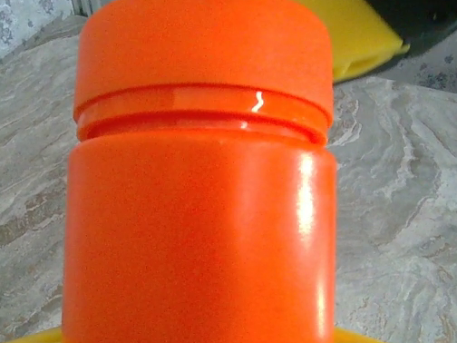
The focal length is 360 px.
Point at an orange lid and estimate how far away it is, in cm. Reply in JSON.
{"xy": [250, 39], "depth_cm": 4.9}
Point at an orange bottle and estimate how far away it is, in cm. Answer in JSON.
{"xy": [198, 307], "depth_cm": 4.8}
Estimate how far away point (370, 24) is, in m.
0.12
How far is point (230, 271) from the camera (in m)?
0.05
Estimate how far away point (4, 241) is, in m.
0.35
